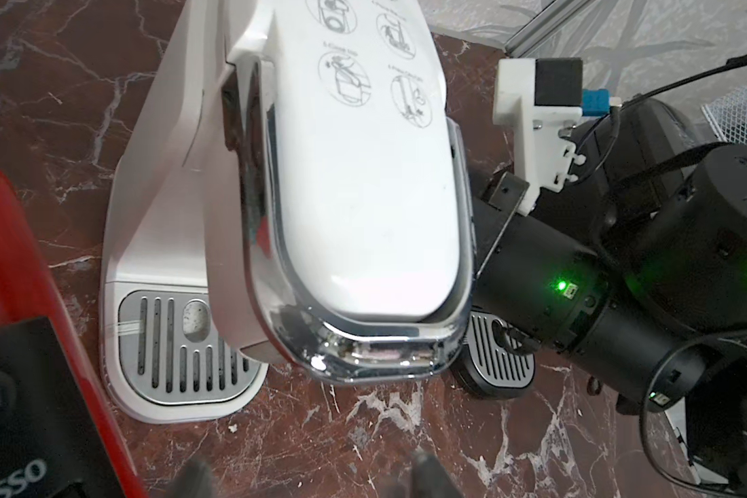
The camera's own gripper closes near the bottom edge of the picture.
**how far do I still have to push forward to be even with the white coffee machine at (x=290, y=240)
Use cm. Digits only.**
6.1

